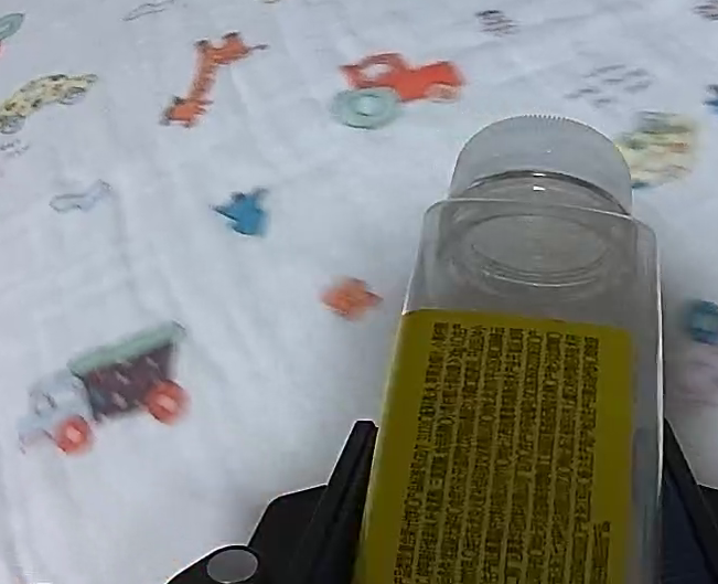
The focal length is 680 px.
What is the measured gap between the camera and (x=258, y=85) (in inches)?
9.16

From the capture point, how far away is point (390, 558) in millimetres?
84

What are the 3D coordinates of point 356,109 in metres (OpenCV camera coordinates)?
(-0.002, -0.060, 0.220)

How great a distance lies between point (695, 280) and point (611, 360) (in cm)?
9.8

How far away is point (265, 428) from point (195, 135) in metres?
0.108

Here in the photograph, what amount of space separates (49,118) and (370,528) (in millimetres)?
220

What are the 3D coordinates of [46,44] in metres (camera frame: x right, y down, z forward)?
(-0.146, -0.107, 0.271)

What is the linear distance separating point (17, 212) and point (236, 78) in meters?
0.093

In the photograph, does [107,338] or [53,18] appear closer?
[107,338]

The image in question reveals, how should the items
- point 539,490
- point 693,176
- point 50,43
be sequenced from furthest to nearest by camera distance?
point 50,43
point 693,176
point 539,490

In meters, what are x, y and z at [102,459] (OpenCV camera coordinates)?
(-0.069, 0.044, 0.168)

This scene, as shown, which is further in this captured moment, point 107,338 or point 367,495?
point 107,338

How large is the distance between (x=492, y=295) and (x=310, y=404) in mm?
79

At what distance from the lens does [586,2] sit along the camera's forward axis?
240 millimetres

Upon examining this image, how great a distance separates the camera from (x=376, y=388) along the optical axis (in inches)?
6.64

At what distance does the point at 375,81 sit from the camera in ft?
0.745

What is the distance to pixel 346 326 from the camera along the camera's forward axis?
0.179 meters

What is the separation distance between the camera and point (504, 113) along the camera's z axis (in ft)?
0.695

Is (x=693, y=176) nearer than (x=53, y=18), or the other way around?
(x=693, y=176)

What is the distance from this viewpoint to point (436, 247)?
0.111 m

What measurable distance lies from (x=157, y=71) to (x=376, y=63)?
0.086 m

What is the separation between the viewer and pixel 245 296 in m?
0.188

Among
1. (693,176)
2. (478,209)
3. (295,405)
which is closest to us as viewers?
(478,209)
